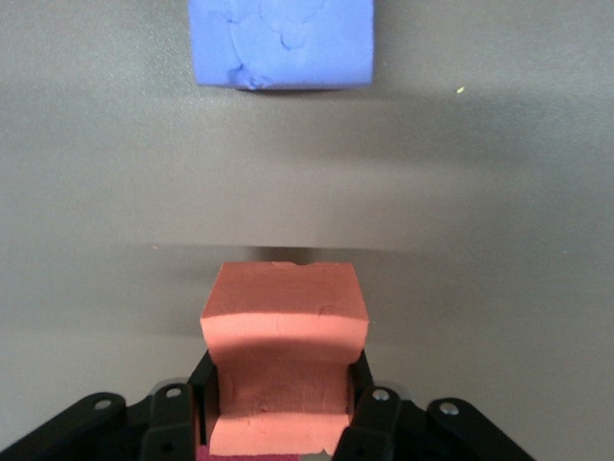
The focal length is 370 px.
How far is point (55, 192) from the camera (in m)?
0.20
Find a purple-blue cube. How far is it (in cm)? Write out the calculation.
Pixel: (250, 43)
Edges: (192, 44), (373, 44)
Size in the image = 373 - 192 = 181 px
Physical size ~ 6.0 cm
Distance from the camera = focal length * physical size / size in the image = 370 * 6.0 / 181 = 12.3 cm
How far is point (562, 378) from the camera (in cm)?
23.6
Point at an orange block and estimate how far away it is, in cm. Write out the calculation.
Pixel: (284, 324)
Edges: (212, 358), (357, 358)
Size in the image = 357 - 212 = 145 px
Physical size ~ 5.4 cm
Distance from the camera = focal length * physical size / size in the image = 370 * 5.4 / 145 = 13.8 cm
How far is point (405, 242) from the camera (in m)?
0.21
